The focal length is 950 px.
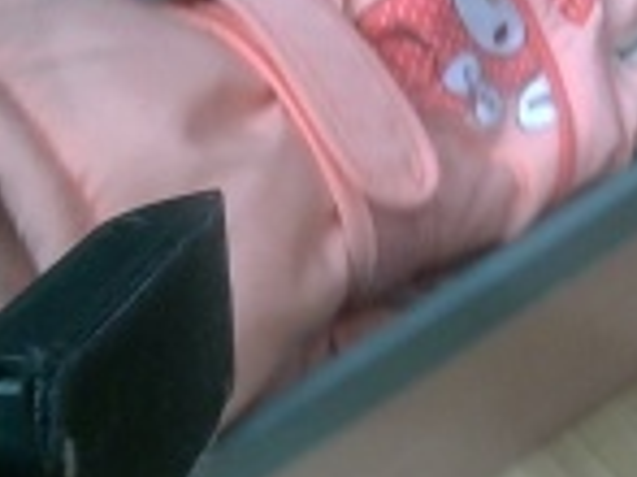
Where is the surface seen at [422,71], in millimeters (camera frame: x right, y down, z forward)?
(21, -33, 185)

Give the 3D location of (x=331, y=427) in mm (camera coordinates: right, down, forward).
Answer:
(3, 32, 164)

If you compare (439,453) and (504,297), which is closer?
(504,297)

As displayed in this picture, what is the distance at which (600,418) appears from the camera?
0.751 feet

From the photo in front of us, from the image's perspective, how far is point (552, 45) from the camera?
0.194 m

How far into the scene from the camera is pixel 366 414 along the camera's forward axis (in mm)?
166

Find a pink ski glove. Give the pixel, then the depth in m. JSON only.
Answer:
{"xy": [405, 58], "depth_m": 0.184}

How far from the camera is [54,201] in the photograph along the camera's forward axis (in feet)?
0.450

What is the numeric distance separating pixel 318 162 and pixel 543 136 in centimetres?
5.6

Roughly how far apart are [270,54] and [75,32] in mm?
31

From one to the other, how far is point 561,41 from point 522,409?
0.082 m

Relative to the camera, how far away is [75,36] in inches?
6.24

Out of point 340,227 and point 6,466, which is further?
point 340,227

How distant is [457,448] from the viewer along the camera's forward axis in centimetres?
20.8

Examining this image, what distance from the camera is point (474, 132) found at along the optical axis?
0.614 feet

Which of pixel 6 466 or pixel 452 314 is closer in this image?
pixel 6 466

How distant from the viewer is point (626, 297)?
0.634 ft

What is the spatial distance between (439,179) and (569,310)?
41mm
